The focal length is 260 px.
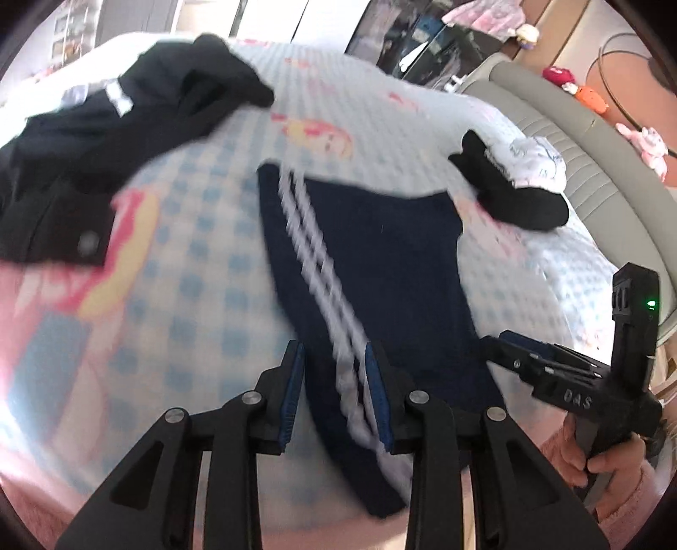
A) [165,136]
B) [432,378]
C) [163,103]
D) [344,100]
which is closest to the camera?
[432,378]

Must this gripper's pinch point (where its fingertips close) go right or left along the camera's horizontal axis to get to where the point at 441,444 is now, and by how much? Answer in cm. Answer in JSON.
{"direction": "right", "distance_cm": 3.0}

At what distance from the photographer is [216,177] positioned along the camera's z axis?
19.2 cm

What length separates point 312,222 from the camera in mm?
201

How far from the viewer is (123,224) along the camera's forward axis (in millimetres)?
127

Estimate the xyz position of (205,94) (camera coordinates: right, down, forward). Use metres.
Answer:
(-0.169, -0.247, 0.249)

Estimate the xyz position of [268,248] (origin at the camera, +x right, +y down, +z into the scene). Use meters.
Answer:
(-0.043, -0.022, 0.173)

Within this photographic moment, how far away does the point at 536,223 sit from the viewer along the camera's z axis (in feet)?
1.410

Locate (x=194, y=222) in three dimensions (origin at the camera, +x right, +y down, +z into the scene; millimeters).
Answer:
(-96, -41, 160)

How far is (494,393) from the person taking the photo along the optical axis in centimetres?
17.4

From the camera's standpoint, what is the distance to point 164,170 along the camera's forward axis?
0.564ft

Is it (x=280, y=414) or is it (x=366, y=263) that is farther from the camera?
(x=366, y=263)

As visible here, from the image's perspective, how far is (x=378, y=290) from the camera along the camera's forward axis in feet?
0.622

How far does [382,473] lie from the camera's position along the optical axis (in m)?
0.116

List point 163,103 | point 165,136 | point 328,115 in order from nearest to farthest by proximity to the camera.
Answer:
point 165,136 → point 163,103 → point 328,115

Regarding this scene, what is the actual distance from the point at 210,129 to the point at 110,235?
19.2 centimetres

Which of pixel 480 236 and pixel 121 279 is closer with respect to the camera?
pixel 121 279

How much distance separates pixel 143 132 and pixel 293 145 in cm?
18.2

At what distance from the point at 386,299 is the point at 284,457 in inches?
4.99

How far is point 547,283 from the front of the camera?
1.131ft

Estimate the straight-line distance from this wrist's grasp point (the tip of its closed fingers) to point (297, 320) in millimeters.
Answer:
32

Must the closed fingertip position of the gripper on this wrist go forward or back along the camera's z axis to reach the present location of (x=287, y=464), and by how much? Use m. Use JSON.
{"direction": "back", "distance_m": 0.024}

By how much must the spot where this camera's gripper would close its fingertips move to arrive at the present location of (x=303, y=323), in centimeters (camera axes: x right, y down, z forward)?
(-1.7, -0.9, 2.2)

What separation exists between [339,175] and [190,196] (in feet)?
0.549

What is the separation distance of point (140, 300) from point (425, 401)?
14.0cm

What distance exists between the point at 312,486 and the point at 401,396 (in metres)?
0.078

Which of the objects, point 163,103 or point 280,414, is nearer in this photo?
point 280,414
